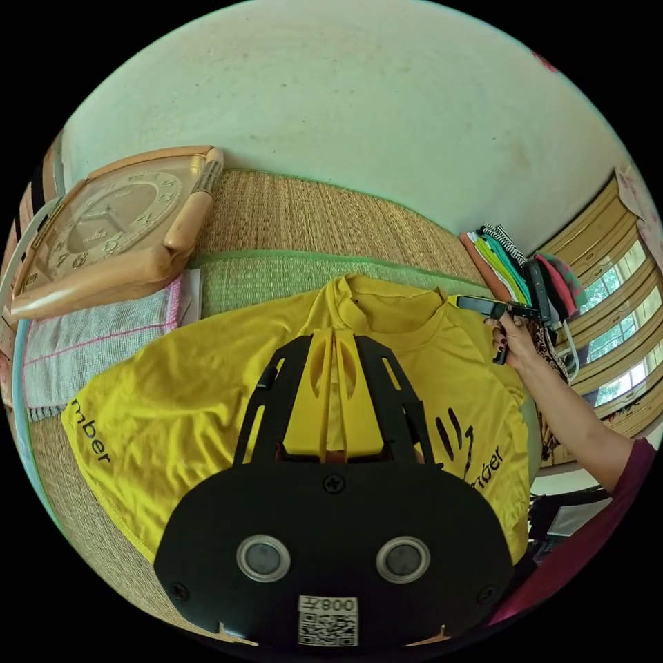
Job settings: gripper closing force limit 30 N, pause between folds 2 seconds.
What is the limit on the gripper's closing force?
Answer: 30 N
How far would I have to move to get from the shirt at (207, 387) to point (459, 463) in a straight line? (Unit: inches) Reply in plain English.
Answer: Taking depth into account, the shirt at (207, 387) and point (459, 463) are 15.4 in apart.
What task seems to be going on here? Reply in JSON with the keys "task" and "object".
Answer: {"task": "spreading out or folding clothing", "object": "yellow shirt"}
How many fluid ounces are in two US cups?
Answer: 16 fluid ounces
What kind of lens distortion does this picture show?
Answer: Strong fisheye, with a circular view
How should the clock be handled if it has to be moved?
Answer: Gently, holding its frame securely
